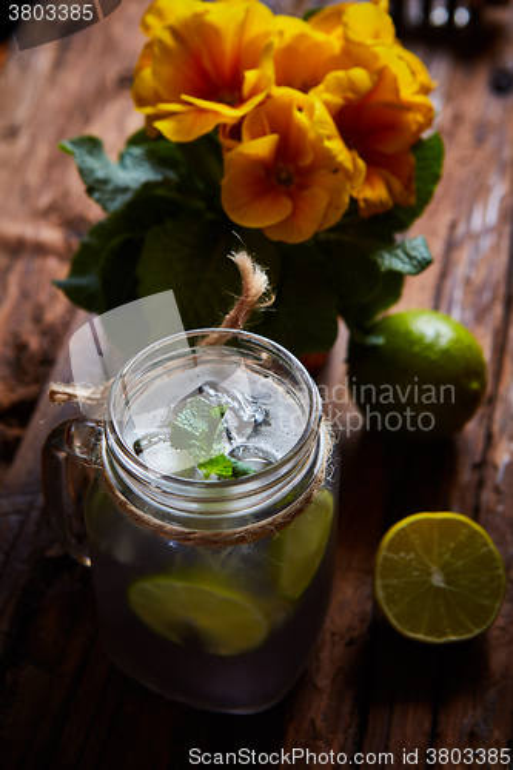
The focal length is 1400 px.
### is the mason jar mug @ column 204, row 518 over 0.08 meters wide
Yes

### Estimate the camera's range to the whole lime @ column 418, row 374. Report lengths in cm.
55.5

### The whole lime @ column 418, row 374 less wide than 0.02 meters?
No

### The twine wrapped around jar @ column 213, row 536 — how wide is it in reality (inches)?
3.7

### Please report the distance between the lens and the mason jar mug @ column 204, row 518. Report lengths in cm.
43.5

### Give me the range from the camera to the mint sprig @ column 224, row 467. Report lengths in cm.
44.1

